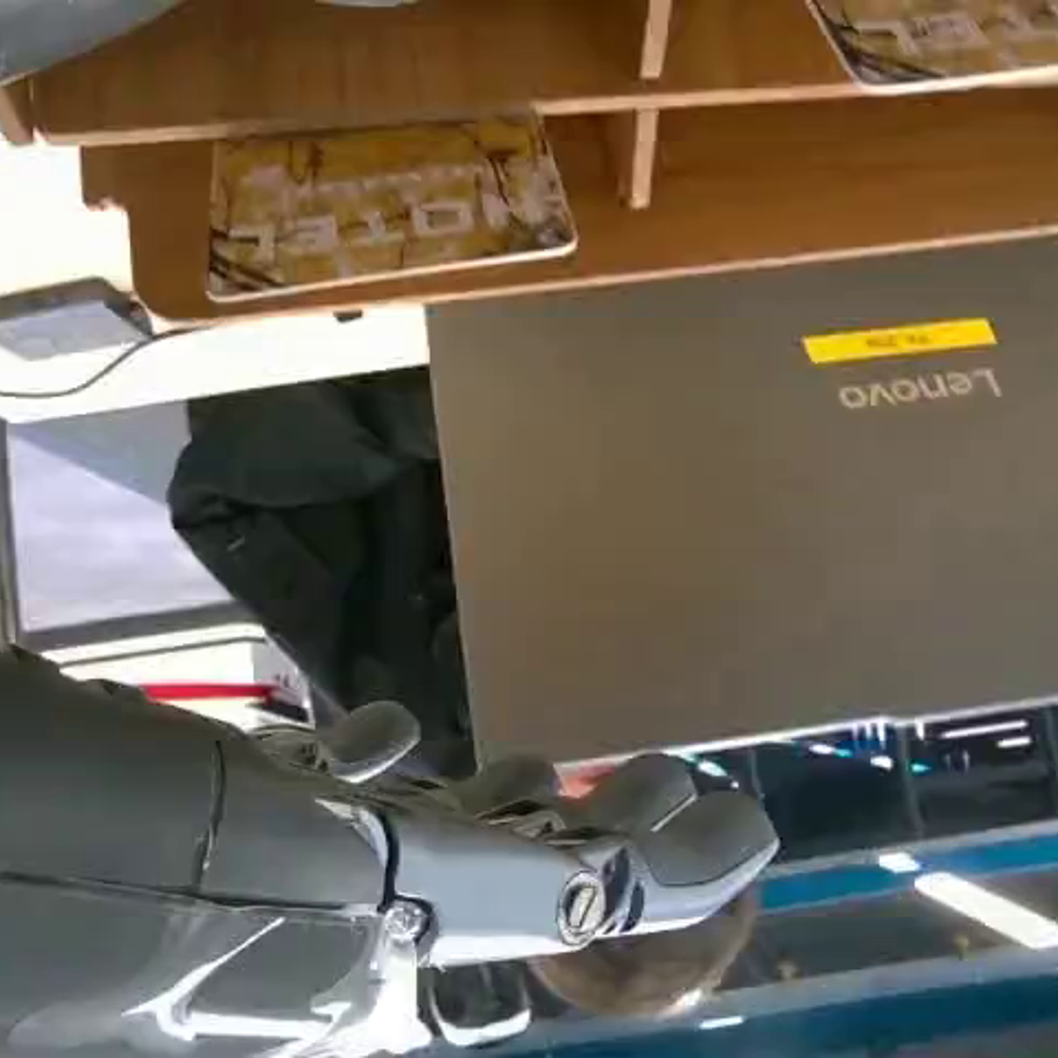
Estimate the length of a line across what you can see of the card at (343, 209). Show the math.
Real span ~ 5.4 cm
Edges: (207, 221), (564, 190)
Span in the image = sqrt((564 - 207)**2 + (221 - 190)**2) = 358 px
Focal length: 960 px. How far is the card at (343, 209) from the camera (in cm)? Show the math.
Distance from the camera = focal length * real span / span in the image = 960 * 5.4 / 358 = 14.5 cm
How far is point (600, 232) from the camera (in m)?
0.179
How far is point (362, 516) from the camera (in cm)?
90.5
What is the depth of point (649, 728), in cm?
29.1
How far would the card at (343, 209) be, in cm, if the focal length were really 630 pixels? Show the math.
Distance from the camera = focal length * real span / span in the image = 630 * 5.4 / 358 = 9.5 cm
